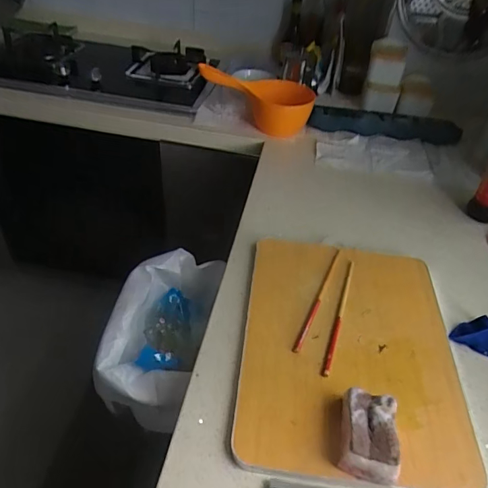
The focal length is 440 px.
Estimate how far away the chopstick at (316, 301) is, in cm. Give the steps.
Edge pixels: (340, 250), (294, 352)
True size ≈ 17.7 cm
Size in the image = √((340 - 294)² + (352 - 250)²) = 112 px
Depth = focal length × true size / size in the image = 440 × 17.7 / 112 = 69.5 cm
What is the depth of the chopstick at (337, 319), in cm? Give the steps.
Edge pixels: (352, 261), (324, 376)
True size ≈ 18.2 cm
Size in the image = √((352 - 324)² + (376 - 261)²) = 118 px
Depth = focal length × true size / size in the image = 440 × 18.2 / 118 = 67.9 cm
